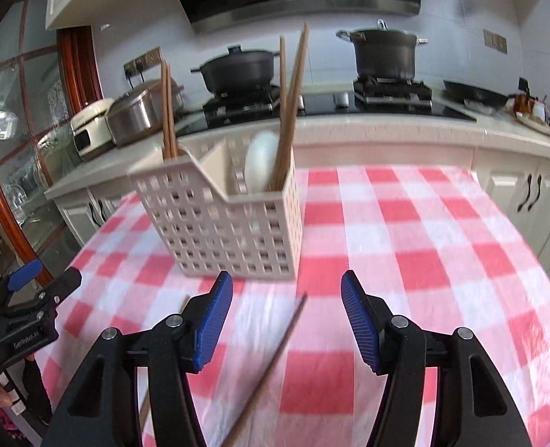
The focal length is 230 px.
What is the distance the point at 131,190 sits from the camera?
0.573 metres

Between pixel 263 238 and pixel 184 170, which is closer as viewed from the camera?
pixel 184 170

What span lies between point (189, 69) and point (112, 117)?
438mm

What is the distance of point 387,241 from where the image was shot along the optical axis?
0.855 feet

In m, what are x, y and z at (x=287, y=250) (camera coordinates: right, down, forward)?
(0.012, 0.024, 0.210)

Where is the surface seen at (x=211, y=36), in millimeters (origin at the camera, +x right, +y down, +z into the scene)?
(-291, -813, 744)

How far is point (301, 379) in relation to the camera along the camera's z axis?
155mm

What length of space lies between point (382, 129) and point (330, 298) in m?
0.324

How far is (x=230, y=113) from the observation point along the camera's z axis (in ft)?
2.004

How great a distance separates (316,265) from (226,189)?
12.7cm

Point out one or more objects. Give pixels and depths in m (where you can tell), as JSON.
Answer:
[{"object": "beige lattice utensil basket", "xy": [225, 227], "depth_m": 0.204}, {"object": "pan", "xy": [473, 93]}, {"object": "red-checked tablecloth", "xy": [417, 234], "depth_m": 0.257}, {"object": "loose chopstick", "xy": [274, 362], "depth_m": 0.171}, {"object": "white spoon", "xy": [262, 159], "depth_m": 0.212}]

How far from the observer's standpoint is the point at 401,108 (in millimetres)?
459

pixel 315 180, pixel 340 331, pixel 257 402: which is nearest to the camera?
pixel 257 402

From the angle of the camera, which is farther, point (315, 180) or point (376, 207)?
point (315, 180)

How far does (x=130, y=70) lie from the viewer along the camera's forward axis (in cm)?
83.9

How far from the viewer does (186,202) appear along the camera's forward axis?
194 mm

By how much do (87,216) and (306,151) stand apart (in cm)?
84.0

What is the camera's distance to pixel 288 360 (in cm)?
17.1
